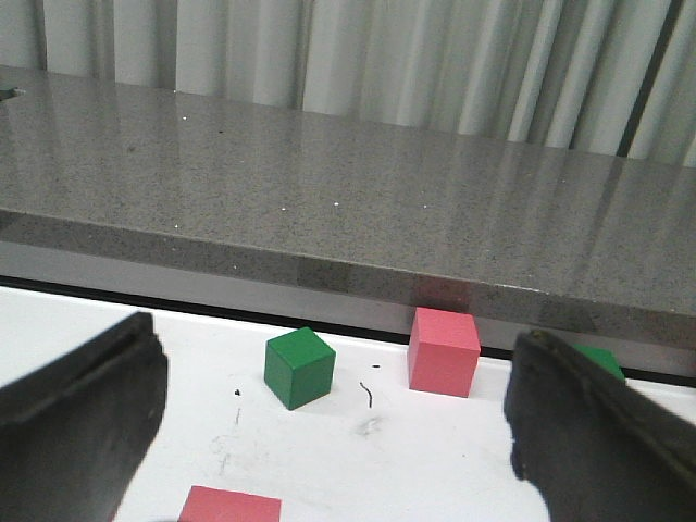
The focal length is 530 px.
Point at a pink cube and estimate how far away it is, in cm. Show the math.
Position in the image: (443, 347)
Edge pixels: (437, 393), (450, 312)
Size in the image = √((450 - 437)² + (393 - 312)²) = 82 px
Actual size ≈ 8.2 cm
Depth = focal length × actual size / size in the image = 530 × 8.2 / 82 = 53.0 cm
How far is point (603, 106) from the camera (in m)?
1.106
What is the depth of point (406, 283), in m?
0.568
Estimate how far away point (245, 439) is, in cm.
45.5
